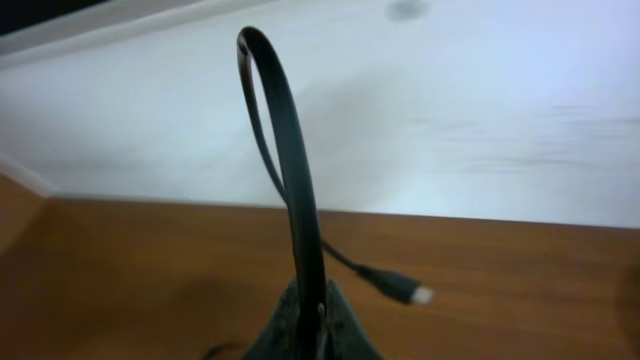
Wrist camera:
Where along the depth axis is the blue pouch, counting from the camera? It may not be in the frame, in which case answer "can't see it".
can't see it
